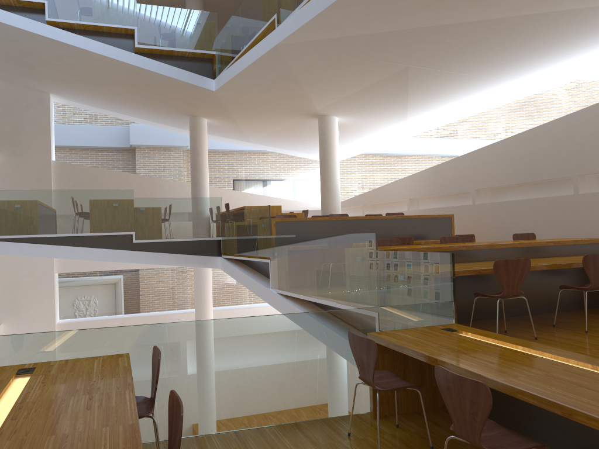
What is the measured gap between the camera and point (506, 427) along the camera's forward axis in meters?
3.45

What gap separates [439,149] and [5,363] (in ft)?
29.5

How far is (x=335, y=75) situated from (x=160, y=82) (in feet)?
12.4

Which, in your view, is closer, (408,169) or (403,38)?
(403,38)

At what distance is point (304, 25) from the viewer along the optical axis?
6276 millimetres

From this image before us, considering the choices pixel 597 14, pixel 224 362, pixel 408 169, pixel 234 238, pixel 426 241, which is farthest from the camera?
pixel 408 169

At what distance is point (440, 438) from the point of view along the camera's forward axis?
10.9ft

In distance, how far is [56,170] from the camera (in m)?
13.1

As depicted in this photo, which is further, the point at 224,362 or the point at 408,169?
the point at 408,169

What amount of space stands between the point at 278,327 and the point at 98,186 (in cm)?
1110

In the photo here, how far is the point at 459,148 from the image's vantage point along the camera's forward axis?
9.89m

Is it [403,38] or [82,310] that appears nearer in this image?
[403,38]

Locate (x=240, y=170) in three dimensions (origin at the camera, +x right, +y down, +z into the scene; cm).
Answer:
(-171, -156, 1492)

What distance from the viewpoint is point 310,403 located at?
3.69 metres

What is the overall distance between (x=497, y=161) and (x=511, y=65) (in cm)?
178

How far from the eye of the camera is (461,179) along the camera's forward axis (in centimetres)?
966

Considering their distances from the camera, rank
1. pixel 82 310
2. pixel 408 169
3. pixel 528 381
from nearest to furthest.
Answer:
pixel 528 381, pixel 408 169, pixel 82 310

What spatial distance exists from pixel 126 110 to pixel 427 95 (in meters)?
7.91

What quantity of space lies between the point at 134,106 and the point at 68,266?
4.37 meters

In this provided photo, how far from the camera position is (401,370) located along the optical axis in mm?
3768

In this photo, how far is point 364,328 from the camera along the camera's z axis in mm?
3810

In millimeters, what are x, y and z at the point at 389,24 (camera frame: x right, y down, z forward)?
(1087, -2402, 6239)

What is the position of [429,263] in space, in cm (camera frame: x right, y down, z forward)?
(107, 33, 427)
